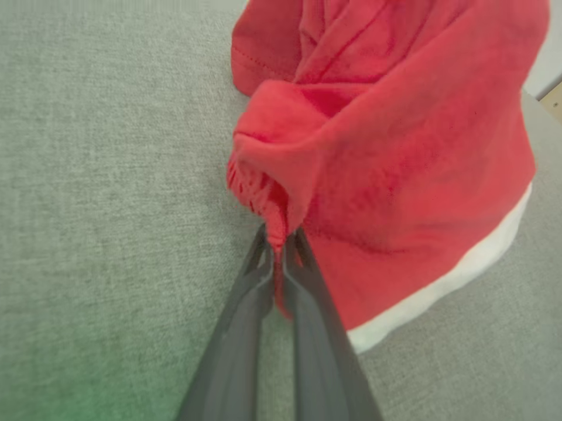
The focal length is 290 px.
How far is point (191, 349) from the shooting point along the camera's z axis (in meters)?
0.090

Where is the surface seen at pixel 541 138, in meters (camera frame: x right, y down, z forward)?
(0.302, -0.084, 0.326)

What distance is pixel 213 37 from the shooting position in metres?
0.183

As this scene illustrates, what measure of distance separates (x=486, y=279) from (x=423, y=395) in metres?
0.085

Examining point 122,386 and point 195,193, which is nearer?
point 122,386

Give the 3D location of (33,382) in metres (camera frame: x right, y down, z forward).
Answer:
(-0.068, 0.047, 0.071)

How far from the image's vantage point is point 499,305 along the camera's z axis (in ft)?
0.527

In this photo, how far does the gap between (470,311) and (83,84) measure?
221 mm

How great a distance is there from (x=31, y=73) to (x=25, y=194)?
0.063 m

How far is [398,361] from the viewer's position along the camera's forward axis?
119 mm

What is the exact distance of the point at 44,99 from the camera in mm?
113

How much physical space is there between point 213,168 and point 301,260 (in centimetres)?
6.3

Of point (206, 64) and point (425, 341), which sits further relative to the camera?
point (206, 64)

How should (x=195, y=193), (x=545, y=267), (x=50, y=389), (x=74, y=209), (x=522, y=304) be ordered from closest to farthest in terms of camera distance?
(x=50, y=389) < (x=74, y=209) < (x=195, y=193) < (x=522, y=304) < (x=545, y=267)

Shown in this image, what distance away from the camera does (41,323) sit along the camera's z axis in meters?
0.077

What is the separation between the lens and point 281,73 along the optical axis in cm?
14.4

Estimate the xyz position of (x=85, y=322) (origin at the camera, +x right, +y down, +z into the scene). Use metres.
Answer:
(-0.059, 0.034, 0.082)

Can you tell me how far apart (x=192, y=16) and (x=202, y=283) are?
0.603ft

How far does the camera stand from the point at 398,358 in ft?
0.394

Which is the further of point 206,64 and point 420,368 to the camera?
point 206,64

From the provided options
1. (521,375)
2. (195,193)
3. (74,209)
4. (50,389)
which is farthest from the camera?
(521,375)

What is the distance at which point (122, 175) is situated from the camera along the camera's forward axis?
0.108 metres

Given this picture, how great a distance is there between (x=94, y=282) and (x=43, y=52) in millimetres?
114
